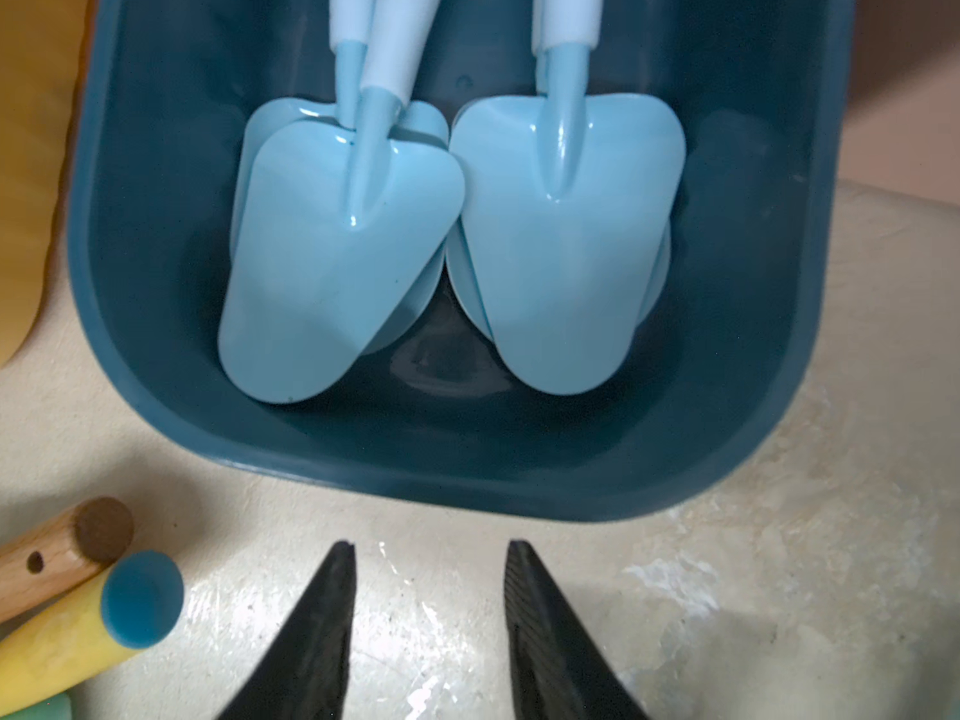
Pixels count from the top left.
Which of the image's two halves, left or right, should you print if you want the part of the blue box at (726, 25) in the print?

Right.

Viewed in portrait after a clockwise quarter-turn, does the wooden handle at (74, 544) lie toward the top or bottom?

Top.

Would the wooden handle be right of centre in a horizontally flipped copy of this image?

Yes.

